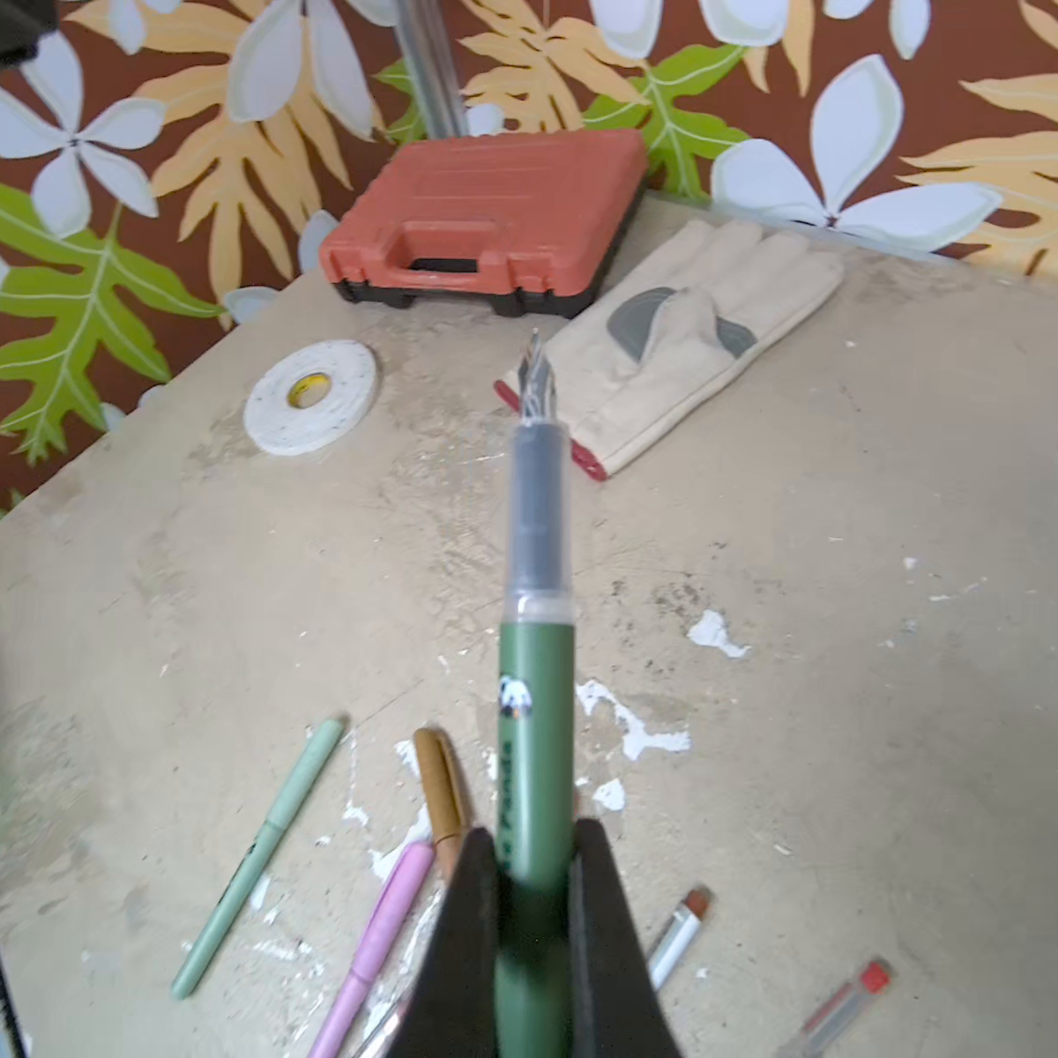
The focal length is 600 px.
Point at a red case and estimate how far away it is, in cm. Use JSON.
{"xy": [488, 219], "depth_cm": 50.0}
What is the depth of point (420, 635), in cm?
37.0
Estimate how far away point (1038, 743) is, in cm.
26.4
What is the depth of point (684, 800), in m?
0.286
